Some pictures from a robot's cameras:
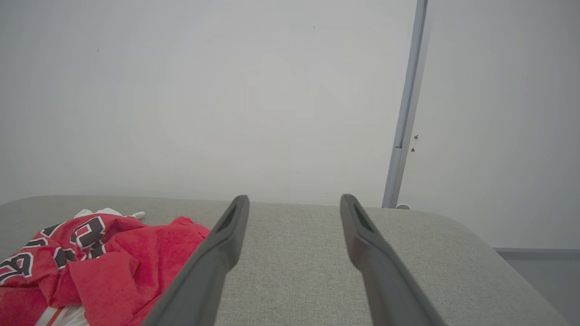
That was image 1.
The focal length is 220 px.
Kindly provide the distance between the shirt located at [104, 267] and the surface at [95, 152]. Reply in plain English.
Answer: The direct distance between the shirt located at [104, 267] and the surface at [95, 152] works out to 0.573 m.
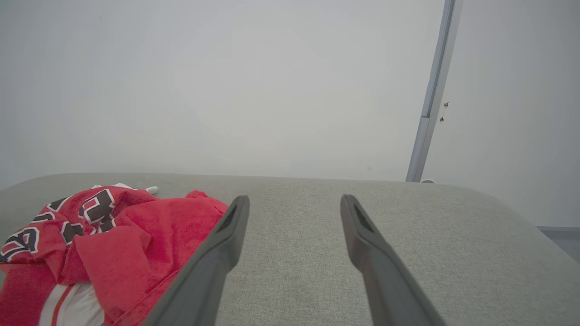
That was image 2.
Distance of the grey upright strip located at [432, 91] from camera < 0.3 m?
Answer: nope
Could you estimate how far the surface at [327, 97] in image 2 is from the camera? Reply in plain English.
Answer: Relative to the camera, the surface at [327, 97] in image 2 sits at a depth of 0.540 m.
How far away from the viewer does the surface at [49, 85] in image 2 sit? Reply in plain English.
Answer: Along the camera's viewing axis, the surface at [49, 85] in image 2 is 0.578 m out.
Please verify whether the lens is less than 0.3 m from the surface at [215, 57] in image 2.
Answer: nope
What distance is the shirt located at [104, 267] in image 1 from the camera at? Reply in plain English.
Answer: The picture puts the shirt located at [104, 267] in image 1 at a depth of 0.216 m.
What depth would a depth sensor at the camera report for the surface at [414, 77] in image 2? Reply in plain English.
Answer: Looking through the camera, the surface at [414, 77] in image 2 is about 0.504 m away.
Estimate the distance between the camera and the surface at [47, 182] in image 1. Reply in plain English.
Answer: From the look of it, the surface at [47, 182] in image 1 is 0.666 m from the camera.
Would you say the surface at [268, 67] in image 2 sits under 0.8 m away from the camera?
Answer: yep
